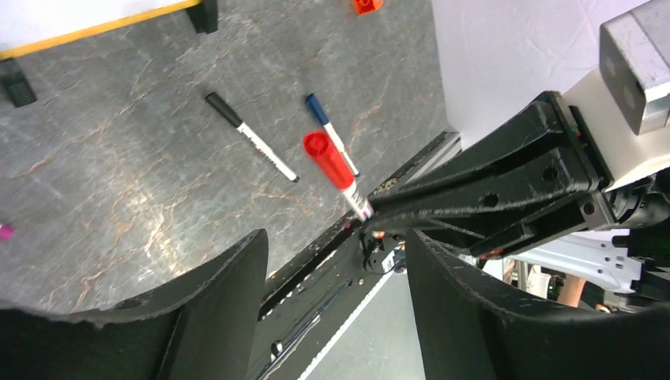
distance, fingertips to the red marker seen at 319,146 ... 3.8 cm
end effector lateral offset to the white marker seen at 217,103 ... Left by 11.4 cm
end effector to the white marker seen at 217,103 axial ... 19.1 cm
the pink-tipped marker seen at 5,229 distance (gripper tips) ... 22.7 cm
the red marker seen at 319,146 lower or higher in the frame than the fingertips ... Higher
